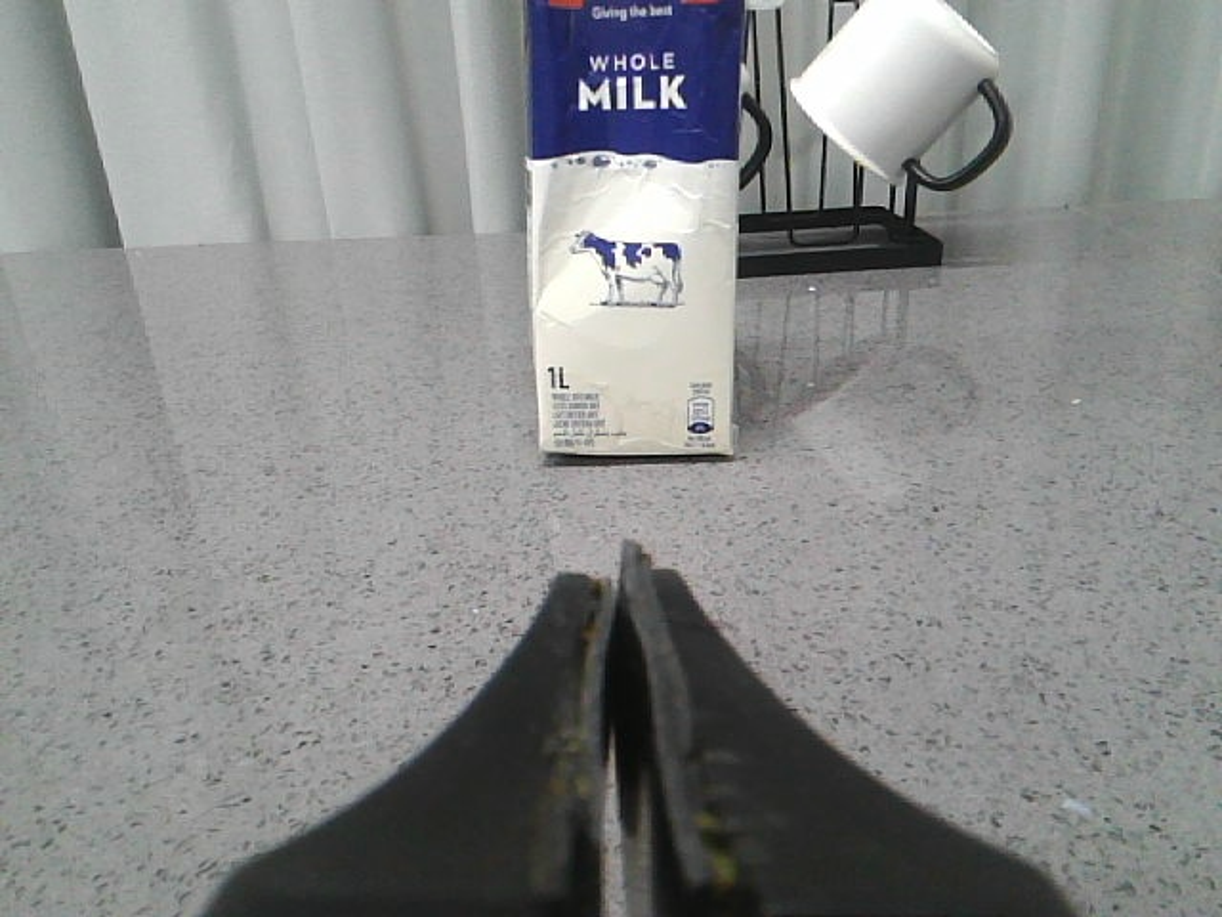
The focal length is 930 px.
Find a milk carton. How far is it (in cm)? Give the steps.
Pixel: (634, 77)
Edges: (529, 227), (736, 227)
Apparent span = 736 - 529 = 207 px
Physical span ≈ 7.1 cm
Depth = focal length * physical span / apparent span = 930 * 7.1 / 207 = 31.9 cm
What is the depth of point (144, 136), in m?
0.735
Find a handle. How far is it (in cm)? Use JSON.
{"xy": [1003, 123], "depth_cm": 54.2}
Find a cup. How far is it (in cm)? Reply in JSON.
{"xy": [905, 65], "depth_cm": 52.1}
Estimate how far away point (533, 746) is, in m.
0.075
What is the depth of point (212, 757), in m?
0.225
